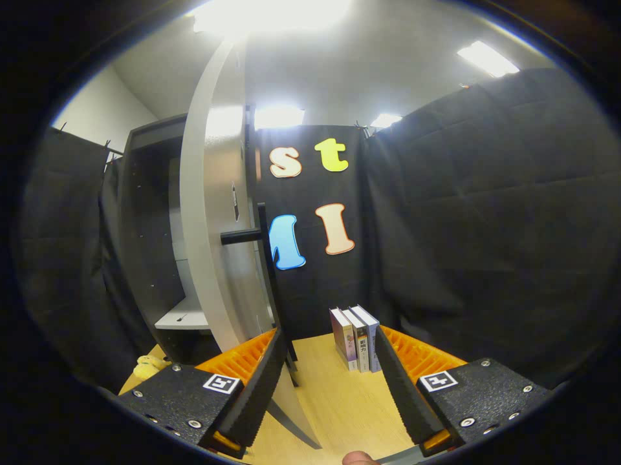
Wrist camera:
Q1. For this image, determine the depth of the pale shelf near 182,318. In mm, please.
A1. ~477mm

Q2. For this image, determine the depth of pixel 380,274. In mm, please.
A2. ~1078mm

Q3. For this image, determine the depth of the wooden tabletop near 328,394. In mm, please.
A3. ~435mm

